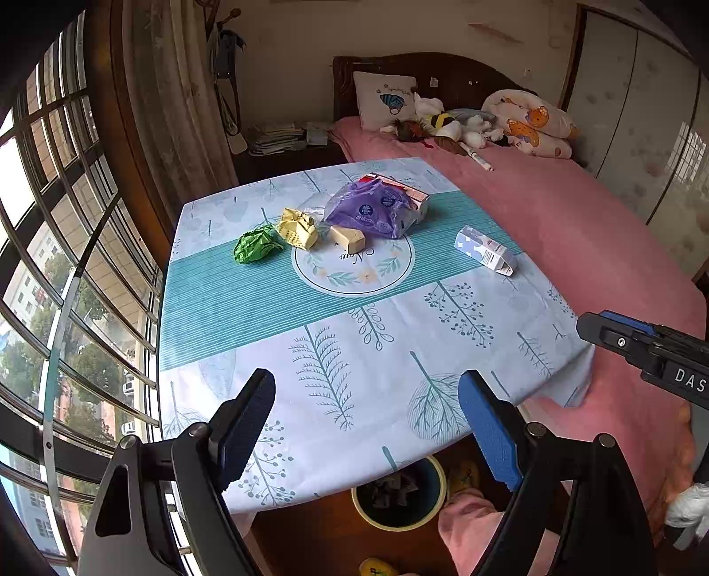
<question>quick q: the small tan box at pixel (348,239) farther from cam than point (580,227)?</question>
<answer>no</answer>
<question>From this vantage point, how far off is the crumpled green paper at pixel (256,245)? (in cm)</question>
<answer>41 cm</answer>
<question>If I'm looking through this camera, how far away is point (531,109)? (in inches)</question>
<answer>46 in</answer>
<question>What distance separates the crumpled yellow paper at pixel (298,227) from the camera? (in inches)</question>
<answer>17 in</answer>
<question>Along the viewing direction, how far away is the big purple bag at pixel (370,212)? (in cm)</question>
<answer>45 cm</answer>
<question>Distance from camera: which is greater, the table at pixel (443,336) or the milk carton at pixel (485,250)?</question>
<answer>the milk carton</answer>
